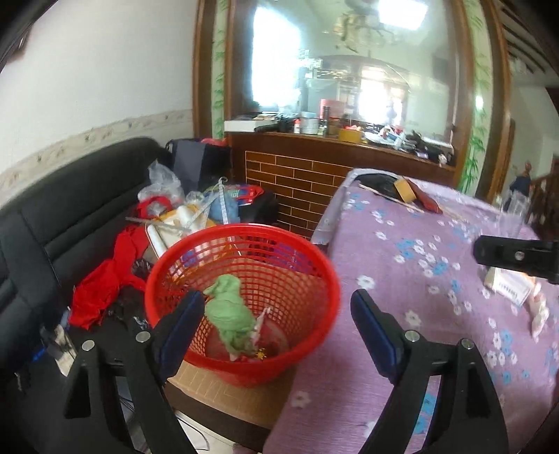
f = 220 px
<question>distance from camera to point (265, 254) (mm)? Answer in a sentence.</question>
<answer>In this image, the depth of point (265, 254) is roughly 309 mm.</answer>
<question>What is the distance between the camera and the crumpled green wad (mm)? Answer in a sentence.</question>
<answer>From where the picture was taken, the crumpled green wad is about 281 mm away.</answer>
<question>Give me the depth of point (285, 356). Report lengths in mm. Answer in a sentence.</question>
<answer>Measured from the camera, point (285, 356) is 148 mm away.</answer>
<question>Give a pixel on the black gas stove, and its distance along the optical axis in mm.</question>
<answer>I don't see a black gas stove.</answer>
